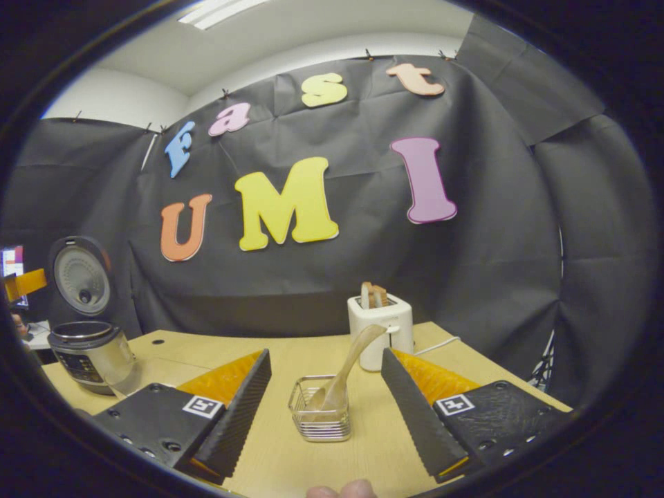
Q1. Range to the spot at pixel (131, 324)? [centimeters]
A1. 83.1cm

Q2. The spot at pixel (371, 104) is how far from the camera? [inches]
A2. 25.7in

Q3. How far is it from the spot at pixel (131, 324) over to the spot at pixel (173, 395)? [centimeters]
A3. 137.3cm

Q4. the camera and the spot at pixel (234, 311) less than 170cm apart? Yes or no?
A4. Yes

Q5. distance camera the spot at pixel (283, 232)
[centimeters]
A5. 71.5cm

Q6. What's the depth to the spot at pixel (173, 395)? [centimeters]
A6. 5.4cm

